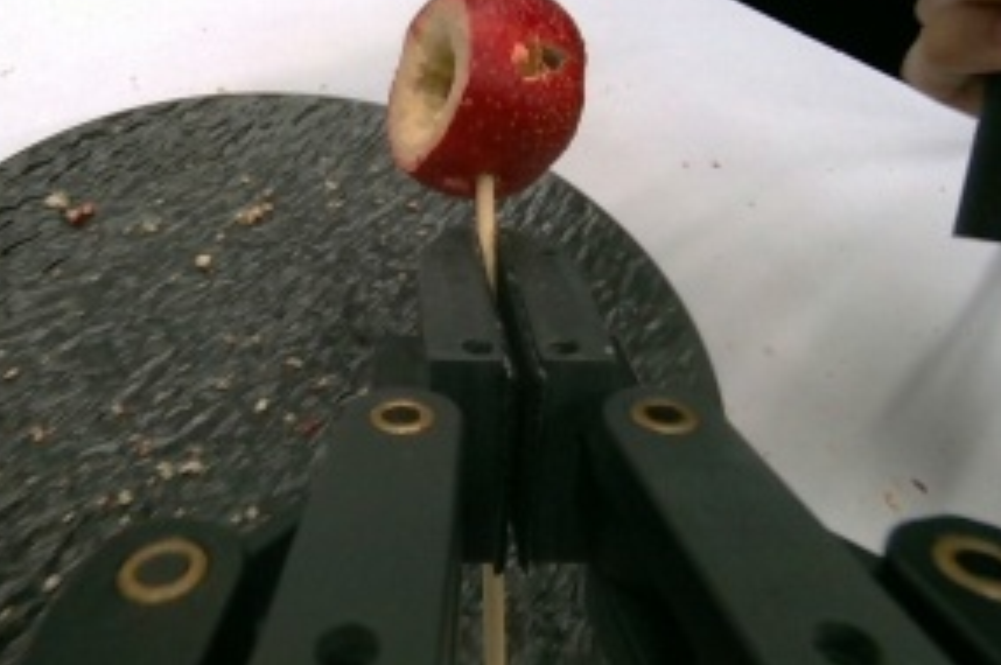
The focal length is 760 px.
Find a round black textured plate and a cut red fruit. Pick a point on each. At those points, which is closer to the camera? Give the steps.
Round black textured plate: pixel (96, 372), depth ≈ 18.1 cm
Cut red fruit: pixel (488, 78), depth ≈ 9.1 cm
Compare the depths: 9.1 < 18.1
Closer: cut red fruit
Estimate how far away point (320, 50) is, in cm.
33.9
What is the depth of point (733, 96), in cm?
37.7
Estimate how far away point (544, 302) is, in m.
0.088
